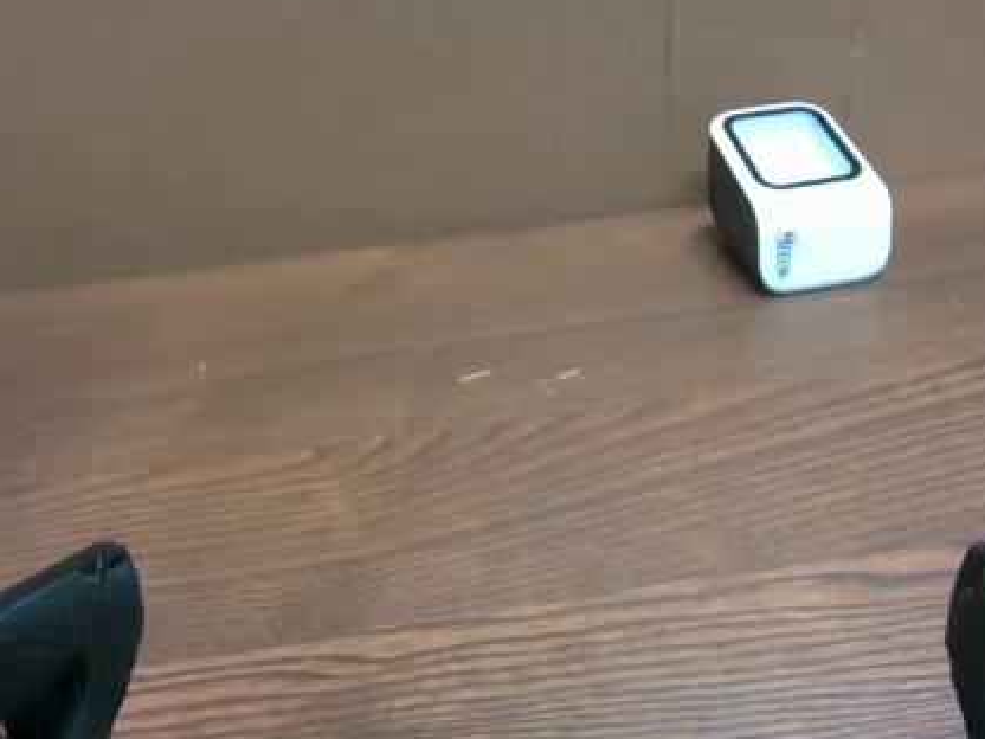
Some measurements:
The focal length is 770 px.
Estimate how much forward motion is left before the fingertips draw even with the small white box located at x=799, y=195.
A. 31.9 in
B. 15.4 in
B. 15.4 in

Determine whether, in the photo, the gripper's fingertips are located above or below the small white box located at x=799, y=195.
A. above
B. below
B. below

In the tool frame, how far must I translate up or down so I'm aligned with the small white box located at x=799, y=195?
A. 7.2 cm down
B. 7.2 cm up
A. 7.2 cm down

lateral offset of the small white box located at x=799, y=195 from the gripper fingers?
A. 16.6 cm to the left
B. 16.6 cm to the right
B. 16.6 cm to the right

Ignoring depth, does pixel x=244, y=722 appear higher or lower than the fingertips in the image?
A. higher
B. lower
B. lower

